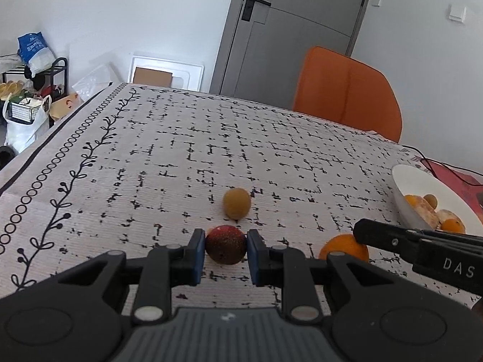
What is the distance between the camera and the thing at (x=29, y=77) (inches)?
Roughly 51.0in from the viewpoint.
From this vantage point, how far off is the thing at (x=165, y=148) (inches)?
Its depth is about 11.9in.
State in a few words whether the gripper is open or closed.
Closed around a round fruit
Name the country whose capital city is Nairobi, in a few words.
Kenya
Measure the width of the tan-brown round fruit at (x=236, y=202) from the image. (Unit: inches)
Probably around 1.0in.
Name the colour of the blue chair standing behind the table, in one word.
Orange
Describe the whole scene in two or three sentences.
A black gripper holds a dark red round fruit over a table with a pale cloth patterned with dark dots and vines. A tan-brown round fruit and an orange one sit nearby, with a white bowl of fruit on the right. Behind the table are an orange chair, a grey door and white walls, with a rack of bags and other items on the left.
